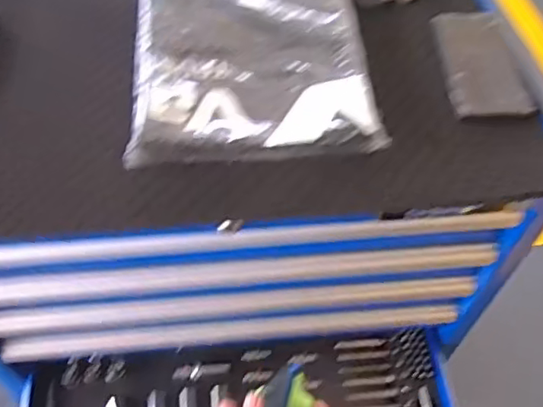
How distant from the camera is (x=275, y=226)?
1.864ft

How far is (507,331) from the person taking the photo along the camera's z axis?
77.78 inches

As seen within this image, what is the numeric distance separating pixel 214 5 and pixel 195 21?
34 millimetres

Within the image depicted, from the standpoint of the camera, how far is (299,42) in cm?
65.6

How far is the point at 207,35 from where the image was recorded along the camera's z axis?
0.663 m

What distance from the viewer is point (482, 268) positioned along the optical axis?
712mm

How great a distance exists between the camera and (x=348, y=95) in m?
0.603

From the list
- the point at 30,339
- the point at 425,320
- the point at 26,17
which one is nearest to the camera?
the point at 26,17

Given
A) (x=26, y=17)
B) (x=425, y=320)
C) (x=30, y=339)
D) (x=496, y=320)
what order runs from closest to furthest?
(x=26, y=17)
(x=30, y=339)
(x=425, y=320)
(x=496, y=320)

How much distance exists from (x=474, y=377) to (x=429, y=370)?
1.259 meters

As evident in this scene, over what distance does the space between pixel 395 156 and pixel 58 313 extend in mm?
444

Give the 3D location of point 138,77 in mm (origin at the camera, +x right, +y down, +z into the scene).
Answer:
(-144, -136, 630)

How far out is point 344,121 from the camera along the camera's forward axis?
0.585 m

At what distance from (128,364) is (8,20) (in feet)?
1.598

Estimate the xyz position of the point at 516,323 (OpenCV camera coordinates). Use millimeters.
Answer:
(808, 399, 1977)

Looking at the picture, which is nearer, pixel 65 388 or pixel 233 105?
pixel 233 105

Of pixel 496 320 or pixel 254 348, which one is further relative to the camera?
pixel 496 320

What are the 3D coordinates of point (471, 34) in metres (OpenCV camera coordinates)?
(0.230, -0.196, 0.689)

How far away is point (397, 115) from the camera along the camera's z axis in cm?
60.9

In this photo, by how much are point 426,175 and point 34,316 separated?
1.596ft

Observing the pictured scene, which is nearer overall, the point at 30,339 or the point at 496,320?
the point at 30,339

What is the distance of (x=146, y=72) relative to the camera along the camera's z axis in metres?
0.632

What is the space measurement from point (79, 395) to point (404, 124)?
580mm
